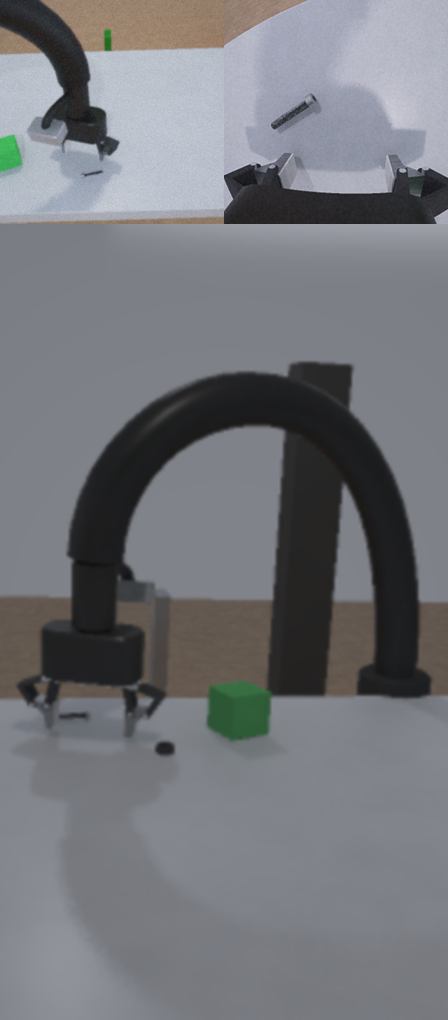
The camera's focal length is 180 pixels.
which is nearer, the spot at pixel (241, 159) or the spot at pixel (308, 68)
Answer in a sentence.
It looks like the spot at pixel (308, 68) is nearer.
In three-dimensional space, how far apart are the bolt seen at (295, 111) and the spot at pixel (295, 79)? Answer in a sentence.
They're about 23 mm apart.
How far is the bolt seen at (295, 111) from where the picture was taken? Answer in a sentence.
The depth is 123 mm.
